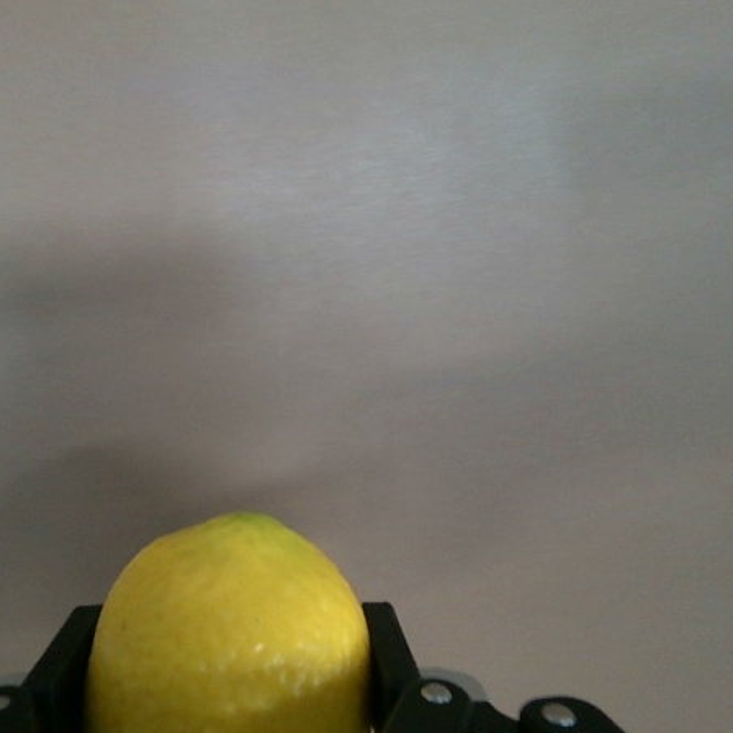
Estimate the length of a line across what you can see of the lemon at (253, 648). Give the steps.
Actual size ≈ 5.6 cm
Opposite edges: (94, 648), (368, 648)
Apparent size = 368 − 94 = 274 px
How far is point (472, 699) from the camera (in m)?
0.112
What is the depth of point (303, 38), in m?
0.212
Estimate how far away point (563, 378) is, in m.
0.243
